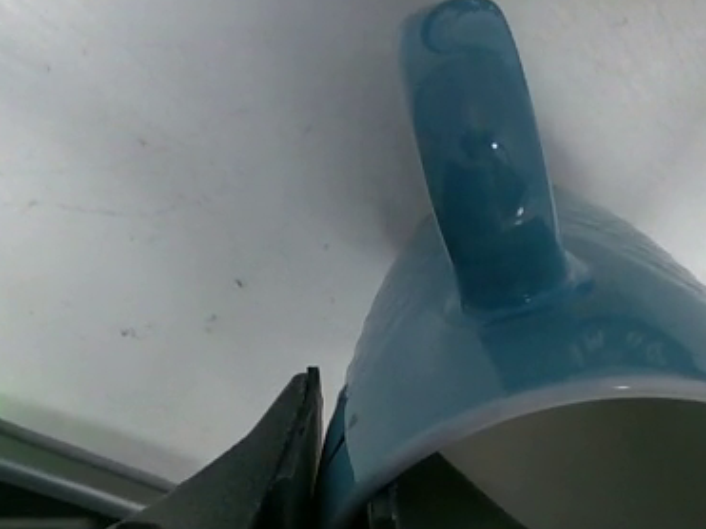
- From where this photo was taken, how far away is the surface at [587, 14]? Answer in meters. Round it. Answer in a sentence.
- The surface at [587, 14] sits 0.16m from the camera.
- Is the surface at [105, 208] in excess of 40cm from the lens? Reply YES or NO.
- NO.
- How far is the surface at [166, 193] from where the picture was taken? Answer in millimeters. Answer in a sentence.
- The distance from the camera to the surface at [166, 193] is 183mm.
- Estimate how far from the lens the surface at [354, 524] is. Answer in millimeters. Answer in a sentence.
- The surface at [354, 524] lies at roughly 78mm from the camera.
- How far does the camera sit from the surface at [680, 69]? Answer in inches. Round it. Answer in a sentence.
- From where the picture was taken, the surface at [680, 69] is about 7in away.
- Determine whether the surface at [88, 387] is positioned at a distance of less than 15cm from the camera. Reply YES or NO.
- NO.
